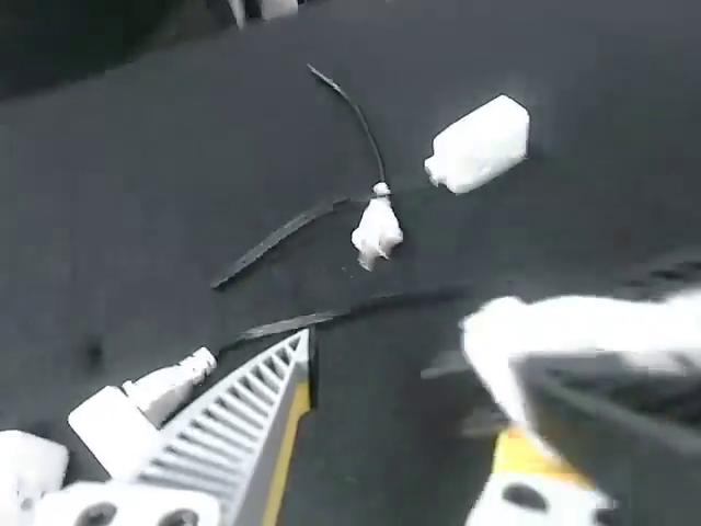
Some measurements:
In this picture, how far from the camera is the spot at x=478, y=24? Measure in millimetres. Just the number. 383
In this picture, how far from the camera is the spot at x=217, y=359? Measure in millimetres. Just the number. 238
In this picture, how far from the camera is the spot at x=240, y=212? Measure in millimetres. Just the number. 297
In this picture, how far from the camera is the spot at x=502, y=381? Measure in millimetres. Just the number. 84
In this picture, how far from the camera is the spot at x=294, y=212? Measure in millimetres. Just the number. 291
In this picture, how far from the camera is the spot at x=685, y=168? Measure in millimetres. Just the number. 271
